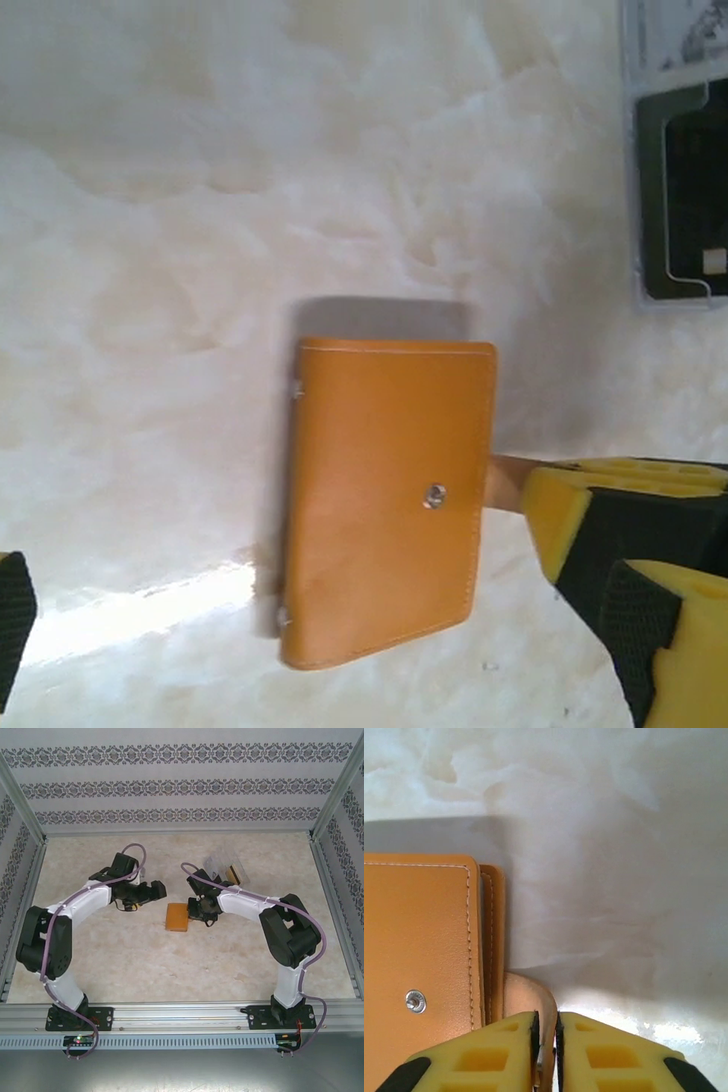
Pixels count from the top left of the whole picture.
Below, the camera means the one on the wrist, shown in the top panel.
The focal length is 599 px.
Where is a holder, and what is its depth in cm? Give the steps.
Pixel: (392, 500)
Edges: (378, 652), (396, 341)
Size in the image = sqrt((396 - 378)^2 + (652 - 341)^2) = 312 px
Real size ≈ 10.5 cm
Distance from the camera = focal length * real size / size in the image = 599 * 10.5 / 312 = 20.2 cm
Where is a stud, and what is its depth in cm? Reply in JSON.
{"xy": [436, 493], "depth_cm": 20.3}
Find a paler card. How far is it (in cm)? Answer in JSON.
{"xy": [710, 31], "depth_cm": 23.3}
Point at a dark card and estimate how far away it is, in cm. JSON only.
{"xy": [721, 190], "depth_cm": 24.6}
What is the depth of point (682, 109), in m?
0.245
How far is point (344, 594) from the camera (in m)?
0.190
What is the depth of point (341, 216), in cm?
18.8
